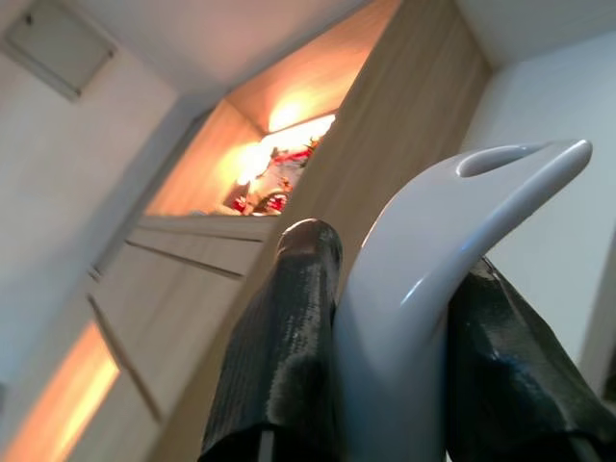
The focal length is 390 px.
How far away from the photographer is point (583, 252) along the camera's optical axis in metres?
0.810

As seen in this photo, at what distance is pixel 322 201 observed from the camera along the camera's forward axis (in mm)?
887

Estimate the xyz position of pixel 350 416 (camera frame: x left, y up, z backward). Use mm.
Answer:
(-7, -30, -60)

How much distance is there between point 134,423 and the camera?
825 mm

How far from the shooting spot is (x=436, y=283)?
0.197 feet

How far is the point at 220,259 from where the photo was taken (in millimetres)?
928

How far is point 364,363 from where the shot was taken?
61mm

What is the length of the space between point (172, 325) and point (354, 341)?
94.7cm

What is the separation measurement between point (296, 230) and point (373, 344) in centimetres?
3.9

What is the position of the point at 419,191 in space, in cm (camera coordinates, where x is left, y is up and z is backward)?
(-2.2, 0.7, -7.7)

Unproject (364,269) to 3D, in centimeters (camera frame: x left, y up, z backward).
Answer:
(-1.0, -0.8, -6.8)

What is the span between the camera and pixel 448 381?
0.062 meters

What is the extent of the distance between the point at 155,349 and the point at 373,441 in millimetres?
966

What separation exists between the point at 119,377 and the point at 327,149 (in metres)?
0.747

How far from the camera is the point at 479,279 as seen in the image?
0.062 meters

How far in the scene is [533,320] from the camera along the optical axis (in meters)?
0.056

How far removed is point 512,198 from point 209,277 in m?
0.916
